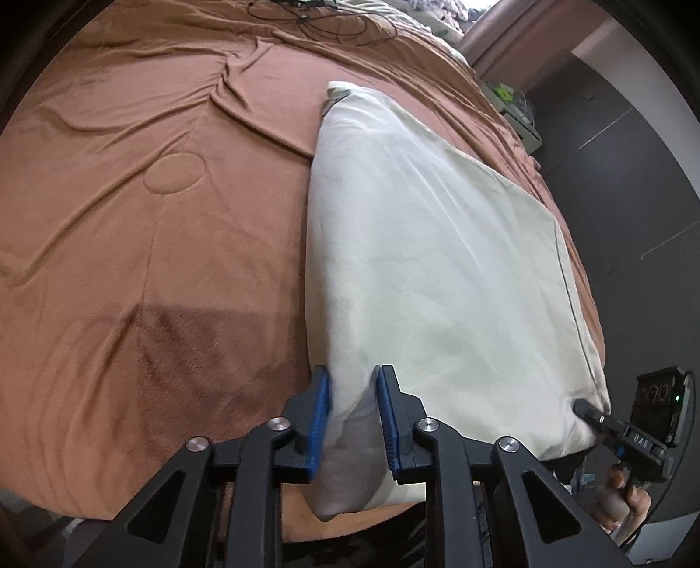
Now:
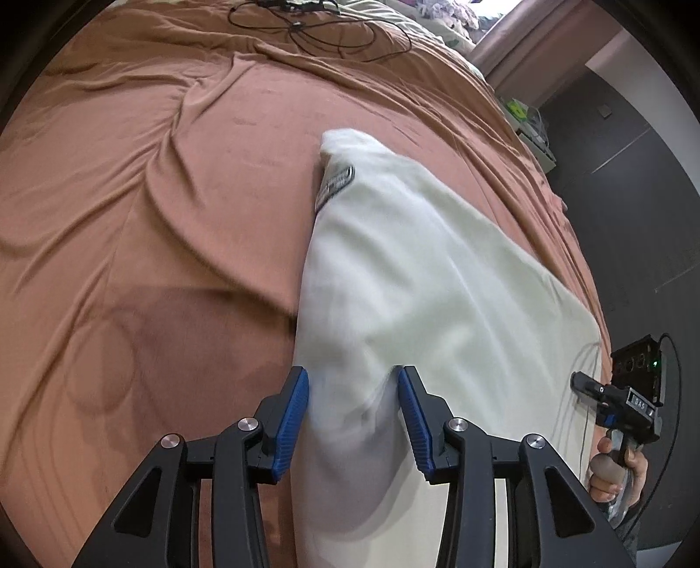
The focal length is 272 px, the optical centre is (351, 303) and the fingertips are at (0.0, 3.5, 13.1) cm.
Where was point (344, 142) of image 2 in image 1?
[341, 87]
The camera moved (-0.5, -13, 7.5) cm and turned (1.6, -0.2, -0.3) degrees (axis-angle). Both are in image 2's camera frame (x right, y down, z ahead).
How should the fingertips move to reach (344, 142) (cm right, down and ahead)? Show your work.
In image 1: (341, 87)
Lens distortion: too large to triangulate
Estimated depth ≈ 18.4 cm
Right of the camera ≈ -0.6 cm
Down from the camera ≈ -12.4 cm
Offset = (right, down, depth) - fingertips = (-0.6, -12.4, 18.4) - (0.0, 3.5, 13.1) = (-0.6, -15.9, 5.3) cm
Would the fingertips close on that exact spot? no
